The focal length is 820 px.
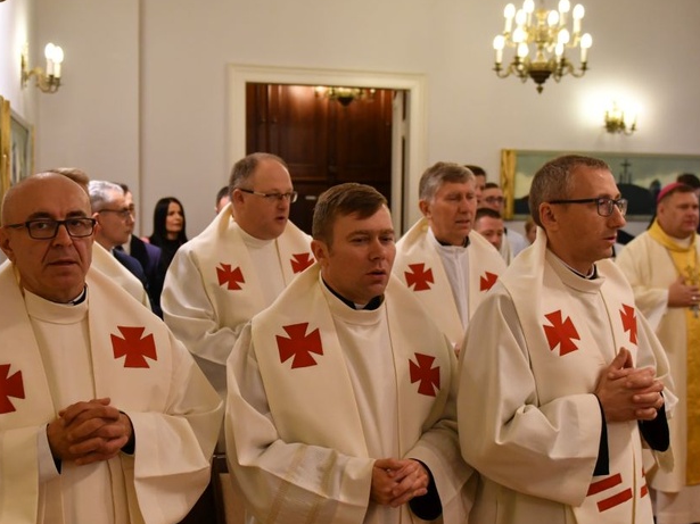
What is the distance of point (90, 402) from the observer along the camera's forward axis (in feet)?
7.28

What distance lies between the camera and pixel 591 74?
10.1 meters

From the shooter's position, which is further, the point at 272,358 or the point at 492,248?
the point at 492,248

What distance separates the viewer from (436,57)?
9656mm

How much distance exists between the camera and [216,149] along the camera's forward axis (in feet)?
29.6

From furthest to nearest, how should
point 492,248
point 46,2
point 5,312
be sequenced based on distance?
point 46,2
point 492,248
point 5,312

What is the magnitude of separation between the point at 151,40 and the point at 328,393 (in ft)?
23.3

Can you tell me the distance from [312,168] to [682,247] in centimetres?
734

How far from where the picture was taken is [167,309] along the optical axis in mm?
4134

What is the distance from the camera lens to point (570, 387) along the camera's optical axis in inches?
105

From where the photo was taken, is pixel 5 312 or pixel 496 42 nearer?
pixel 5 312

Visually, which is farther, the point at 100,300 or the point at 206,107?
the point at 206,107

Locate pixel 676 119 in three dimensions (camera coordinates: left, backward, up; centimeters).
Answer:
(-412, -1047, 180)

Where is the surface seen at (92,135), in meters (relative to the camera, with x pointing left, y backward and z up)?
(2.67, -8.47, 1.31)

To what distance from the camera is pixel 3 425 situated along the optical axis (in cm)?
224

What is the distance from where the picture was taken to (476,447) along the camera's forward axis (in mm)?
2533

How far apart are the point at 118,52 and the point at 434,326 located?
22.1ft

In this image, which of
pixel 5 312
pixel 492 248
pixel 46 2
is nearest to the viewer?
pixel 5 312

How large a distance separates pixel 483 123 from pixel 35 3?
5.11 m

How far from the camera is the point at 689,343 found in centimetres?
525

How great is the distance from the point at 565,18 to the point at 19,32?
611cm

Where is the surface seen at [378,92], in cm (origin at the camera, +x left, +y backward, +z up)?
(-42, -1214, 250)

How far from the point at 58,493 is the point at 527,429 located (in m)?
1.37
